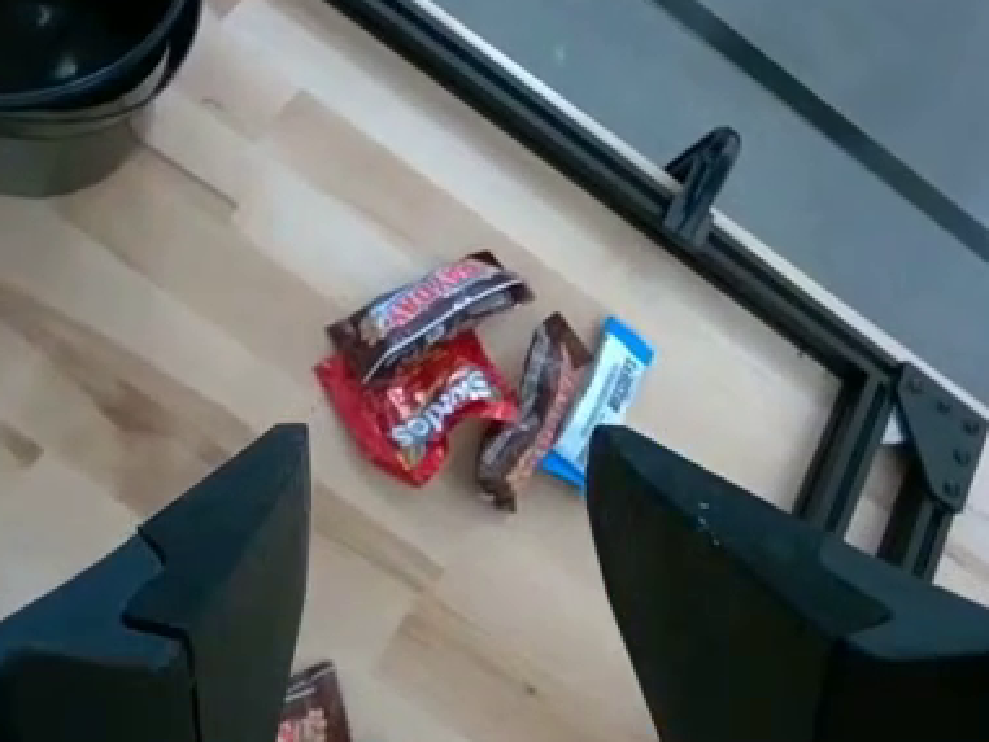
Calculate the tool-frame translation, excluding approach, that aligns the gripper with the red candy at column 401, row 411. left: 0.7 cm; down: 11.7 cm
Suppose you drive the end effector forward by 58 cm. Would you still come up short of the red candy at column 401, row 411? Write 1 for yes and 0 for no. 0
